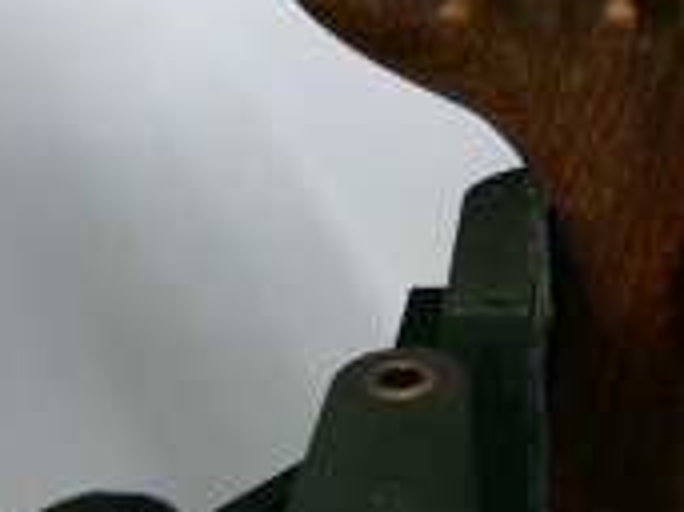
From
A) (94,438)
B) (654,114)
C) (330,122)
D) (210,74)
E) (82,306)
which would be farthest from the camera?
(210,74)

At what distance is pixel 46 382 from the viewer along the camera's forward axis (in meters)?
0.250

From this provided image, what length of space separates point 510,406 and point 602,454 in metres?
0.020

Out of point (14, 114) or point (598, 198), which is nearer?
point (598, 198)

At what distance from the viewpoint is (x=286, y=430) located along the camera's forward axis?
0.757 ft

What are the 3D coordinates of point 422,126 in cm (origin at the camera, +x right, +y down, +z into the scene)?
(2.9, -4.7, 31.4)

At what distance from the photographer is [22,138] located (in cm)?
32.5

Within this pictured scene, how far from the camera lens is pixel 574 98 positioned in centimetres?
8.5

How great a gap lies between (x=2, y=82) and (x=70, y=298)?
11.9cm

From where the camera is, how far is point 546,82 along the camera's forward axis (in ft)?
0.279

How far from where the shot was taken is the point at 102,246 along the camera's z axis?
284 mm

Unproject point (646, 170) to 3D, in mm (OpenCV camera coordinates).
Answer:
(31, -9, 84)

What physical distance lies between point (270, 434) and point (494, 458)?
6.40 inches

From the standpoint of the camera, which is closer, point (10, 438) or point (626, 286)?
point (626, 286)

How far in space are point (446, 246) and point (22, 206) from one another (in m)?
0.133

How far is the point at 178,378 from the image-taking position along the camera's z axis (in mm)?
246

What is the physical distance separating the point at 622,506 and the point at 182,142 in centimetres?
25.4

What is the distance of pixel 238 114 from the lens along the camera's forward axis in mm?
326

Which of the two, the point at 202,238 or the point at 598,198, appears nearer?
the point at 598,198

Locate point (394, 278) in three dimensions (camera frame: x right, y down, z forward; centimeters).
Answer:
(1.7, 0.6, 26.4)

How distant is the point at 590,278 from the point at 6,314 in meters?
0.215

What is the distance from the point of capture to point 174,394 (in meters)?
0.243

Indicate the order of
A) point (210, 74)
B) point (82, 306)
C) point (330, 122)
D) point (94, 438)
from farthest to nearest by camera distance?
point (210, 74) → point (330, 122) → point (82, 306) → point (94, 438)
